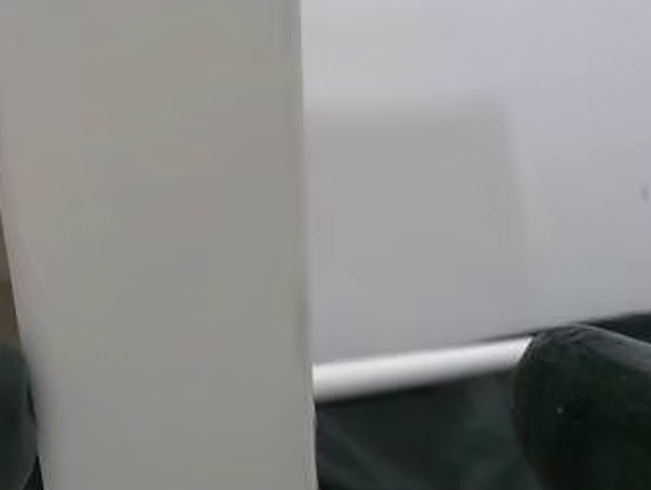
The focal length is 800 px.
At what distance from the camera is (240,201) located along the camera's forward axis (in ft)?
0.31

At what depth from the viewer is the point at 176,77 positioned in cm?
9.0

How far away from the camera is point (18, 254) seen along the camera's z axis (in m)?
0.09

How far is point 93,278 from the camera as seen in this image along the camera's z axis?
91 millimetres

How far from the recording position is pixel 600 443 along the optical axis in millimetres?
84

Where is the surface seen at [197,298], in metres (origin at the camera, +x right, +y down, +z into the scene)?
(-0.015, 0.006, 0.095)

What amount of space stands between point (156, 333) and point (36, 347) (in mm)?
14

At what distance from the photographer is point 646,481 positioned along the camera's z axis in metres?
0.08

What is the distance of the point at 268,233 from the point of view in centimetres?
9.6

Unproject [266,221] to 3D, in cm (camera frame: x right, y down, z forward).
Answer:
(-0.7, -0.3, 9.6)

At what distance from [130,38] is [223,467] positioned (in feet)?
0.17

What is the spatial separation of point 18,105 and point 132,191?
0.01 meters

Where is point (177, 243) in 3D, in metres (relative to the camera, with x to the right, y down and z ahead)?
(-0.017, 0.000, 0.093)

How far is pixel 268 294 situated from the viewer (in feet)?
0.32

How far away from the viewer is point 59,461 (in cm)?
9.4
